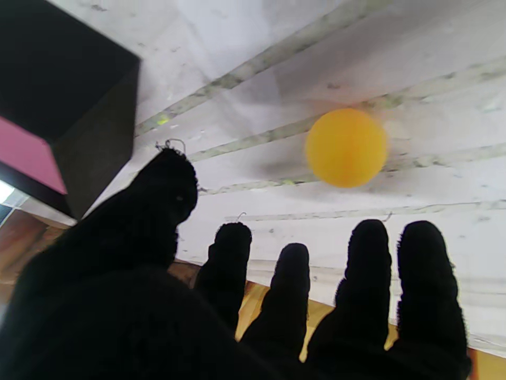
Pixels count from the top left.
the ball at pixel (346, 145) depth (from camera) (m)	0.14
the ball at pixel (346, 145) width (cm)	4
